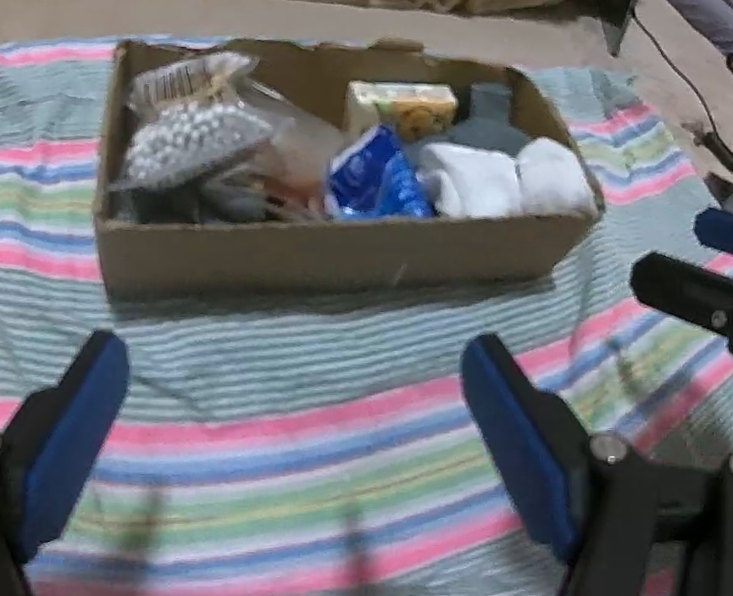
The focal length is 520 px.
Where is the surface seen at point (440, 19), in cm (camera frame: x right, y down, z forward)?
(9.2, -30.6, 52.1)

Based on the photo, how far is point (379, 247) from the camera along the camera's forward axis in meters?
0.229

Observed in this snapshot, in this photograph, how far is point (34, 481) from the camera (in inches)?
2.66

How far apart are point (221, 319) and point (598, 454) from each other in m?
0.189

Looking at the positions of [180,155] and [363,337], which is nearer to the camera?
[180,155]

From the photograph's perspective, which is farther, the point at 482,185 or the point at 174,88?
the point at 482,185

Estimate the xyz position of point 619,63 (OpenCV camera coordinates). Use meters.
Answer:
(0.379, -0.315, 0.632)

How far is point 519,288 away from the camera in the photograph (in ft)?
0.990

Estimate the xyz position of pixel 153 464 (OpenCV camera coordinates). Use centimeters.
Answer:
(-9.0, 7.6, 20.8)

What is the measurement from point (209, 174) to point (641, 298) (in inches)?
7.34

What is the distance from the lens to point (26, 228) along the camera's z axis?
0.225 m

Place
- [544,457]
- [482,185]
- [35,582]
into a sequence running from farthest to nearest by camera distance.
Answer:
[482,185]
[35,582]
[544,457]

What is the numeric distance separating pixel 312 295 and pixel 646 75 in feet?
2.191

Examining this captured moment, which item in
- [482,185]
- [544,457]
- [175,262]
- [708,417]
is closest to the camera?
[544,457]

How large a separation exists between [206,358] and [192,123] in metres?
0.105

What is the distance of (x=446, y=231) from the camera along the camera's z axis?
0.226 metres

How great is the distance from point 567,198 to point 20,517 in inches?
9.92

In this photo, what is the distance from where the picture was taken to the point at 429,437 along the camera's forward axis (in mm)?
263

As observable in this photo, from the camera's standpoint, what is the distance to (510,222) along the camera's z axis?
23.4 cm

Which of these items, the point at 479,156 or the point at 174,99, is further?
the point at 479,156

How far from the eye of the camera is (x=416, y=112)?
28.6cm

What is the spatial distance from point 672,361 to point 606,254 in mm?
87

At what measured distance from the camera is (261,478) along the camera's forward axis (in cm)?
22.6
